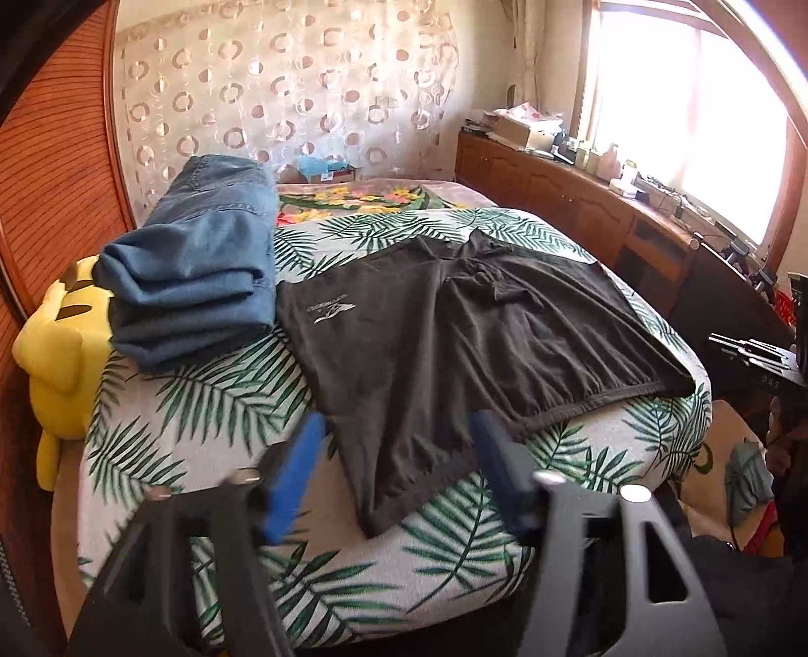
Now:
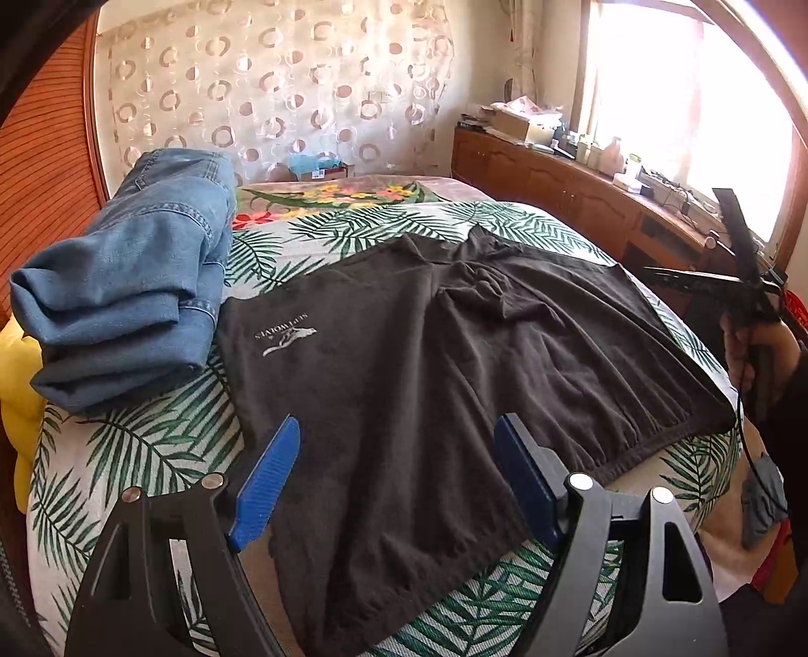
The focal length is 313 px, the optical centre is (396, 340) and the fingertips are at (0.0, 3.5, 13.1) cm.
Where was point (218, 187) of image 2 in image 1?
[271, 192]
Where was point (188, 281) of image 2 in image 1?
[261, 263]
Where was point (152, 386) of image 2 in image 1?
[224, 344]
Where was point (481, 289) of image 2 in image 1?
[478, 278]
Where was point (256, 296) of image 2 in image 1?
[302, 281]
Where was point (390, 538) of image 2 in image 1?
[418, 438]
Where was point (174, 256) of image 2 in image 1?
[252, 244]
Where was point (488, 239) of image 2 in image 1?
[485, 241]
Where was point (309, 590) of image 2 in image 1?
[365, 466]
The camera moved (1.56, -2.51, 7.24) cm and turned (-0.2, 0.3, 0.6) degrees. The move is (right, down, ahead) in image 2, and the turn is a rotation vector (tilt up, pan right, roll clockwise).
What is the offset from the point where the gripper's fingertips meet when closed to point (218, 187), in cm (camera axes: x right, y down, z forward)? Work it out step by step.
Match in image 1: (271, 192)
Lens distortion: too large to triangulate
Estimated depth ~ 20.6 cm
Right of the camera ~ -14.8 cm
Down from the camera ~ -12.7 cm
From the fingertips = (right, down, depth) - fingertips = (-14.8, -12.7, 20.6) - (0.0, 3.5, 13.1) = (-14.8, -16.2, 7.5) cm
Is that point where the fingertips would close? no
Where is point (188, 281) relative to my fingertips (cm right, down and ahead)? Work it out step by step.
Match in image 1: (261, 263)
Lens distortion: too large to triangulate
Estimated depth ~ 15.6 cm
Right of the camera ~ -12.6 cm
Down from the camera ~ -3.6 cm
From the fingertips = (right, down, depth) - fingertips = (-12.6, -3.6, 15.6) - (0.0, 3.5, 13.1) = (-12.6, -7.1, 2.5) cm
Is that point where the fingertips would close? no
